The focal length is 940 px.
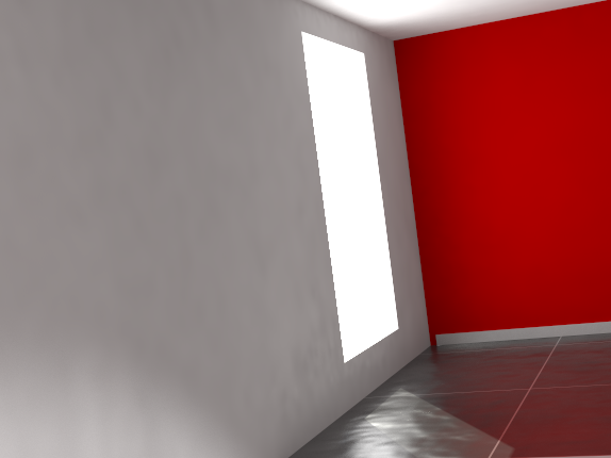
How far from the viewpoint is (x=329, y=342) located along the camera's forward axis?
578 centimetres

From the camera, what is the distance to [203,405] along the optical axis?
13.8ft

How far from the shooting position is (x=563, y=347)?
7126 mm

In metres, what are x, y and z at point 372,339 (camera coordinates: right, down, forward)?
(0.49, 0.80, 6.85)

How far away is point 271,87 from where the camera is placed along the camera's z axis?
540 cm

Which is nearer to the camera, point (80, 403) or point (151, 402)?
point (80, 403)

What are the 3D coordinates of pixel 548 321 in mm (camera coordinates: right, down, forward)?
(1998, 756, 7681)

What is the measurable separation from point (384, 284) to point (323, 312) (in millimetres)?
1566

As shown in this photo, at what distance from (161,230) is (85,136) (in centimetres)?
60

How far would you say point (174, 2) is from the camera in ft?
14.5

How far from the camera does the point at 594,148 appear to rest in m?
7.47

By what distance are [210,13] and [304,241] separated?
149 cm

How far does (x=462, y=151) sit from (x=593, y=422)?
3.39 m

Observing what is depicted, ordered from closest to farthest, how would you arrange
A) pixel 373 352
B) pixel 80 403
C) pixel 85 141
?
1. pixel 80 403
2. pixel 85 141
3. pixel 373 352

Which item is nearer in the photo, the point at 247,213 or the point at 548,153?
the point at 247,213

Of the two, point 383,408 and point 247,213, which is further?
point 383,408

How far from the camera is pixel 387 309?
23.7ft

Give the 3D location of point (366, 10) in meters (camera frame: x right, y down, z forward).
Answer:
(0.42, -1.50, 6.57)

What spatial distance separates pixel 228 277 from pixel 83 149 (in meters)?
1.22

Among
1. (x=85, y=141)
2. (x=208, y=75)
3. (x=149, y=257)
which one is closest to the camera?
(x=85, y=141)

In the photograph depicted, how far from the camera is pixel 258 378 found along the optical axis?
15.7 ft

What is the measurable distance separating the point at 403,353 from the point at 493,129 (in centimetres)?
199

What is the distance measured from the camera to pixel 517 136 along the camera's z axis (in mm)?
7675
